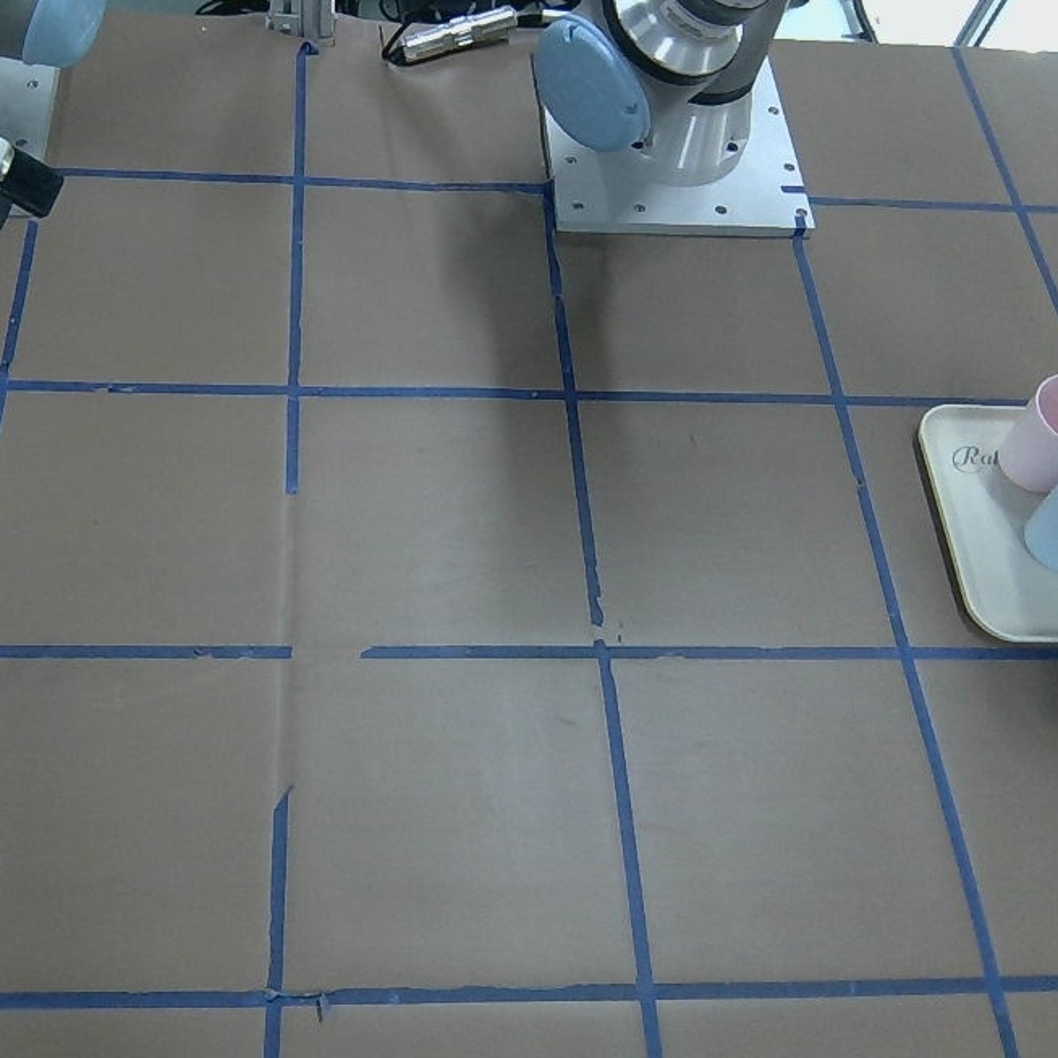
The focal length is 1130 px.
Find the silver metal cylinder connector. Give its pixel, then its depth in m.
(489, 26), 1.196 m
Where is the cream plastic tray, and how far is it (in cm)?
(977, 523), 93.6 cm
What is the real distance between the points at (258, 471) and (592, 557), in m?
0.282
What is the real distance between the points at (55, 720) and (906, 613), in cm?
66.2
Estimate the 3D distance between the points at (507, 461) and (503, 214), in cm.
27.7
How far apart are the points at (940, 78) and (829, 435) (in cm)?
51.1
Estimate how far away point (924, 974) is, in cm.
76.0
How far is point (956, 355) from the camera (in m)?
1.031
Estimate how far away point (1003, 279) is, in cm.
107.8
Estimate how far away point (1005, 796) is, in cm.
82.6
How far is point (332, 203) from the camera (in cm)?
108.3
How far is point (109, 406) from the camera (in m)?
0.954
